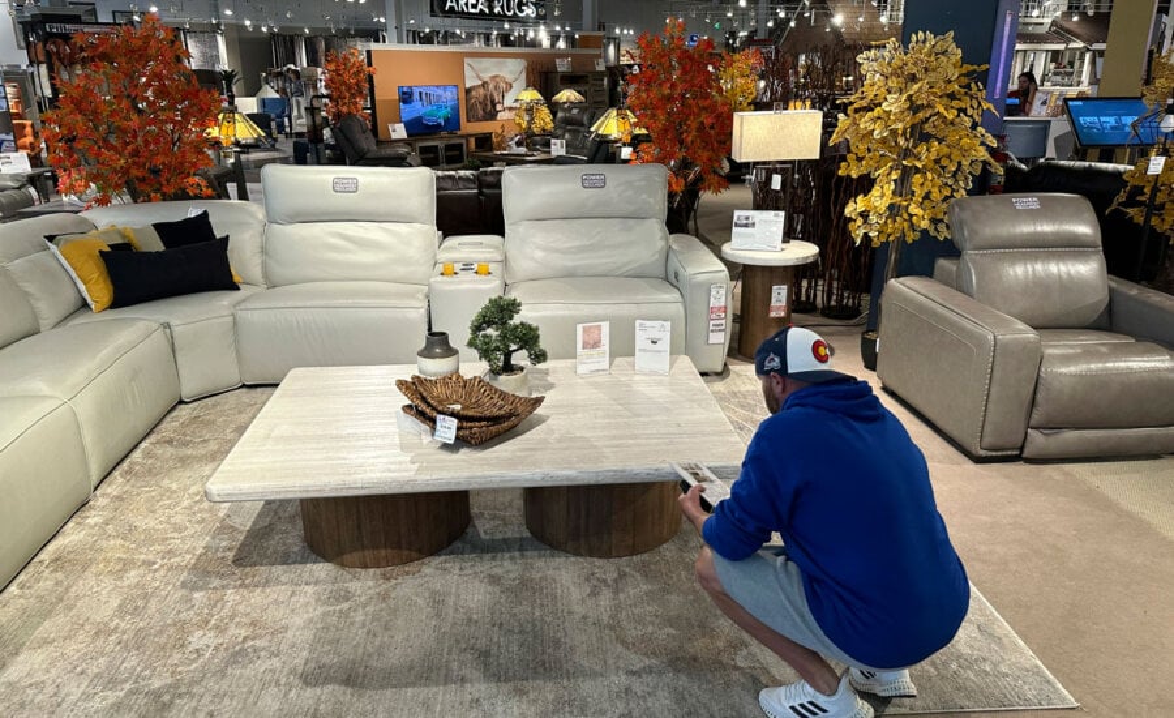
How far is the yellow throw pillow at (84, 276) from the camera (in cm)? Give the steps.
Opposite edges: (64, 238), (109, 308)
Actual size ≈ 36.5 cm
Size in the image = √((109 - 64)² + (308 - 238)²) = 83 px
Focal length ≈ 830 px
Depth = focal length · actual size / size in the image = 830 · 36.5 / 83 = 365.0 cm
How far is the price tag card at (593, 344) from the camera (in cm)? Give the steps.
Opposite edges: (591, 322), (593, 373)
Actual size ≈ 18.1 cm
Size in the image = √((593 - 591)² + (373 - 322)²) = 51 px
Depth = focal length · actual size / size in the image = 830 · 18.1 / 51 = 294.6 cm
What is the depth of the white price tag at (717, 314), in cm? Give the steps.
Opposite edges: (719, 283), (717, 344)
Actual size ≈ 28.8 cm
Size in the image = √((719 - 717)² + (344 - 283)²) = 61 px
Depth = focal length · actual size / size in the image = 830 · 28.8 / 61 = 391.9 cm
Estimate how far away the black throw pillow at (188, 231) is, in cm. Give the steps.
Opposite edges: (159, 238), (211, 224)
Actual size ≈ 26.5 cm
Size in the image = √((211 - 159)² + (238 - 224)²) = 54 px
Depth = focal length · actual size / size in the image = 830 · 26.5 / 54 = 407.3 cm
